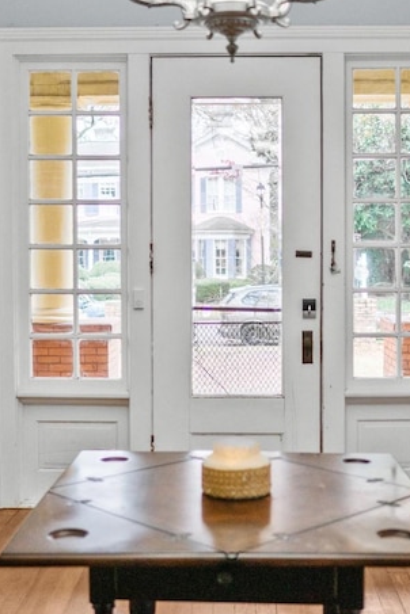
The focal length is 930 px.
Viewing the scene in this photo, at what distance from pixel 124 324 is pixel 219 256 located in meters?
0.59

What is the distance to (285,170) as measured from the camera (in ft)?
15.1

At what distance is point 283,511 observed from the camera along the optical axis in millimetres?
2118

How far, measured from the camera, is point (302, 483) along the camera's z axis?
2.35 meters

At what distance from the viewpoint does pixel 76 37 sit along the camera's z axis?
458 centimetres

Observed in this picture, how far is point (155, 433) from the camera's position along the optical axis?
15.3ft

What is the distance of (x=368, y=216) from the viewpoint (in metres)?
4.67

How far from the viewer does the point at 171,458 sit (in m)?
2.65

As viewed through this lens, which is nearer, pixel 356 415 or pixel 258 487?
pixel 258 487

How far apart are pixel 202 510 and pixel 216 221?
8.69 feet

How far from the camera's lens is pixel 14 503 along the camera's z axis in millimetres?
4708

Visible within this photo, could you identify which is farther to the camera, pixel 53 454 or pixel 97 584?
pixel 53 454

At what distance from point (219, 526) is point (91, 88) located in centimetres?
317

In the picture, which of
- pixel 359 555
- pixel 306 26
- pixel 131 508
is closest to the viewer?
pixel 359 555

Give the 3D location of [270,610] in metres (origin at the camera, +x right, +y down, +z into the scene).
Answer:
(0.24, 1.10, 3.35)

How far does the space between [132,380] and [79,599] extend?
1.38 m

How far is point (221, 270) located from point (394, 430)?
119 centimetres

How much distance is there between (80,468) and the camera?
2.54 metres

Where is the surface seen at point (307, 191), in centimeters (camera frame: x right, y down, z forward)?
(51, -57, 460)

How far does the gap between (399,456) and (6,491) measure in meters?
1.99

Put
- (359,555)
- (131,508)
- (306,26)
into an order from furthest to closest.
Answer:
1. (306,26)
2. (131,508)
3. (359,555)

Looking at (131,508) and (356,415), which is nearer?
(131,508)

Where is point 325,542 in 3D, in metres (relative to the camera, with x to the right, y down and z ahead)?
(0.25, 0.48, 1.89)
